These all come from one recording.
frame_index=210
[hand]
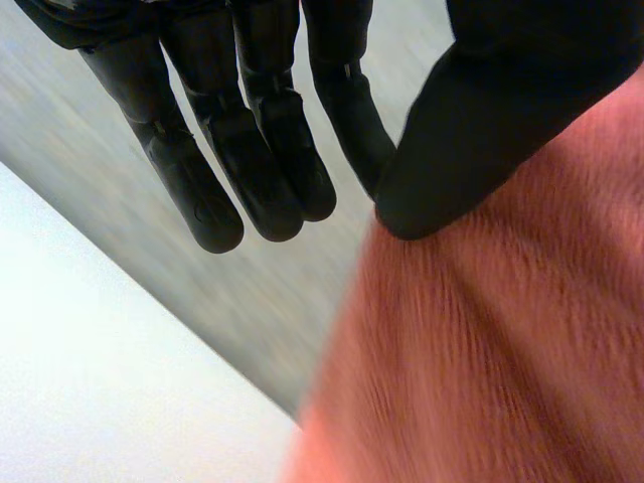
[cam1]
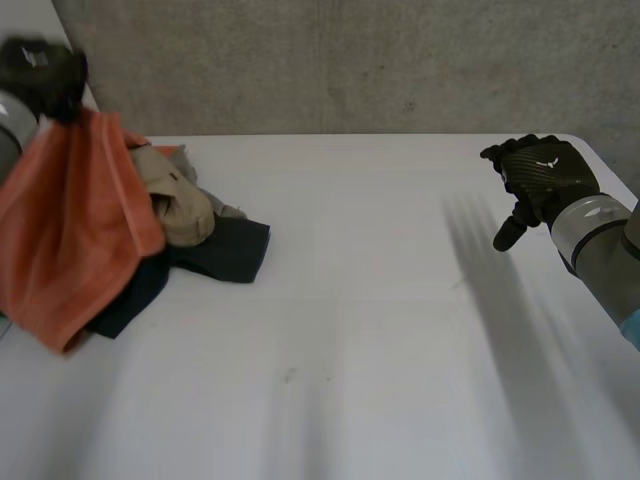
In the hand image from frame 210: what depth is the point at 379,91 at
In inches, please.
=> Measured from the camera, the point at 379,91 is 20.8 in away.
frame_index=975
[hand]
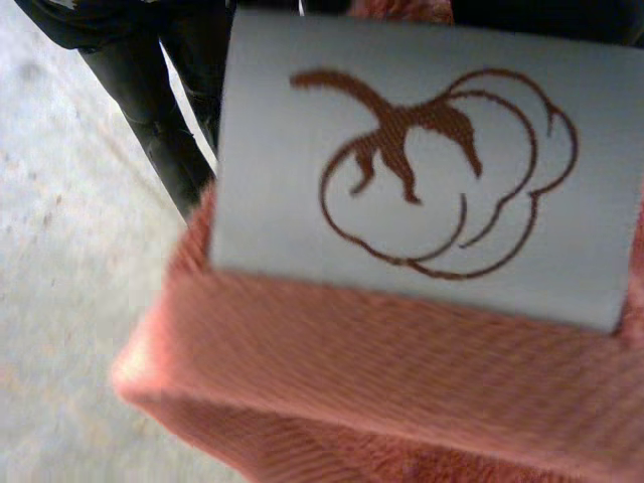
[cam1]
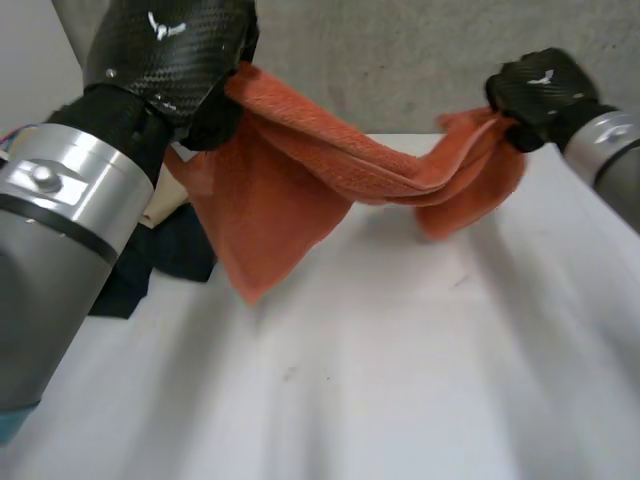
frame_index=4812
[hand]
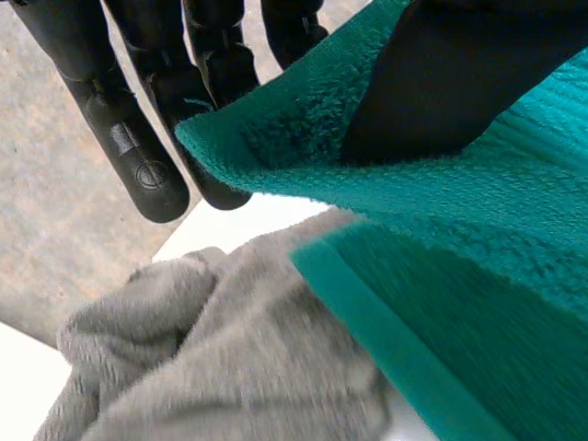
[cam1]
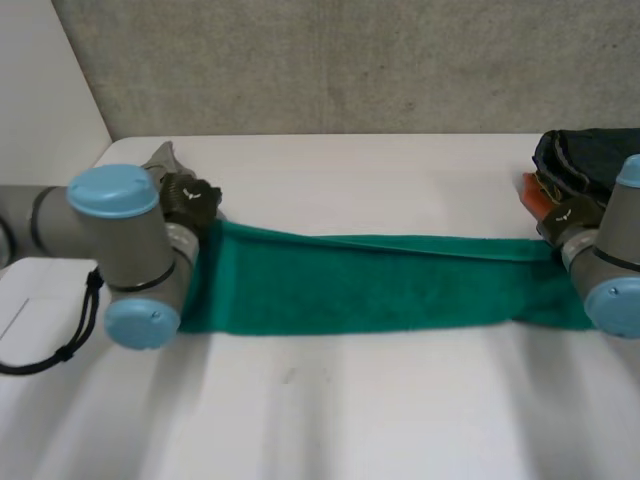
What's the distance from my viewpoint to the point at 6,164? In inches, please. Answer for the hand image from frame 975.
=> The distance between the camera and the point at 6,164 comes out to 26.5 in.
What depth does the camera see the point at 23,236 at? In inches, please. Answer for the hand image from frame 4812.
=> The distance from the camera to the point at 23,236 is 21.2 in.
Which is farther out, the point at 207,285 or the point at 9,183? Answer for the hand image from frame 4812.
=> Ranking the point at 207,285 and the point at 9,183 by depth, the farther comes out as the point at 9,183.
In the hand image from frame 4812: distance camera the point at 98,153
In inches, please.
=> From the lens, the point at 98,153 is about 21.2 in away.
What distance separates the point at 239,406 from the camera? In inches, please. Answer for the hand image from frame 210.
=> Relative to the camera, the point at 239,406 sits at a depth of 19.5 in.
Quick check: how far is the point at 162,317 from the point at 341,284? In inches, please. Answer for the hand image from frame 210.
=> The vector from the point at 162,317 to the point at 341,284 has a length of 9.4 in.
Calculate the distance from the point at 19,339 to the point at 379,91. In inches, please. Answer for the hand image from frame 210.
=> From the point at 19,339 to the point at 379,91 it is 20.0 in.
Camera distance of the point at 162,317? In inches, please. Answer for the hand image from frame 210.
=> The point at 162,317 lies at roughly 19.9 in from the camera.
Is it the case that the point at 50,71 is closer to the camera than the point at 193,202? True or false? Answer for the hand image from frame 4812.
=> true
